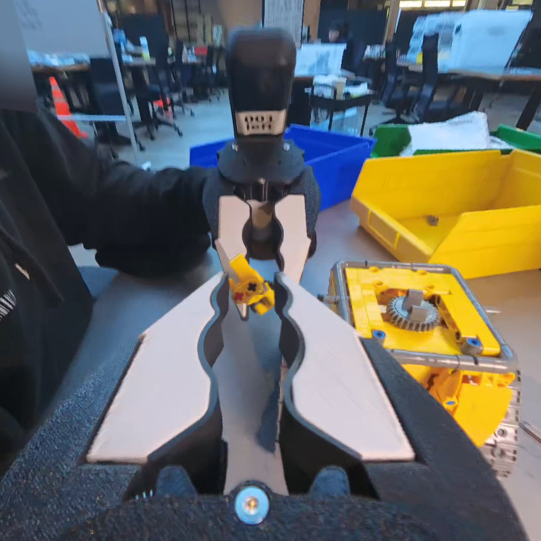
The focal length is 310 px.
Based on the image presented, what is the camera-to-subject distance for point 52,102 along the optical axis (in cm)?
341.9

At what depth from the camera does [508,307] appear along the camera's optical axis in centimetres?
37.5

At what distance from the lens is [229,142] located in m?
0.278

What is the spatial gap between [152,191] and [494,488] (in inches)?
15.69

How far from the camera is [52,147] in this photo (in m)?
0.352

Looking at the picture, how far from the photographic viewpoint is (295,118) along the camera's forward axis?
2757 mm

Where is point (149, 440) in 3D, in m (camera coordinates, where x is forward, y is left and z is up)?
(0.060, 0.026, -0.036)

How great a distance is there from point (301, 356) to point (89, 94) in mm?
3935

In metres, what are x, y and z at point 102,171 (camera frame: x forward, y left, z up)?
(0.401, 0.217, 0.123)

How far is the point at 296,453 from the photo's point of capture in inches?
2.76

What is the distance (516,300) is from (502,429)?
252 millimetres

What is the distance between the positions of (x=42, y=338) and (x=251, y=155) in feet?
0.771

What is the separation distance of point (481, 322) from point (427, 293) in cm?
3.4

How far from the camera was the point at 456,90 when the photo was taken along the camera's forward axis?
3.144 m

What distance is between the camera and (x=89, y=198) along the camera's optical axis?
38.1 centimetres

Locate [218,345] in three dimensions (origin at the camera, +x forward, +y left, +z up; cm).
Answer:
(10.2, 1.8, -2.6)

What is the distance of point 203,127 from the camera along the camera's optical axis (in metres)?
4.569

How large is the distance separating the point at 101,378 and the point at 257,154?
23.5cm
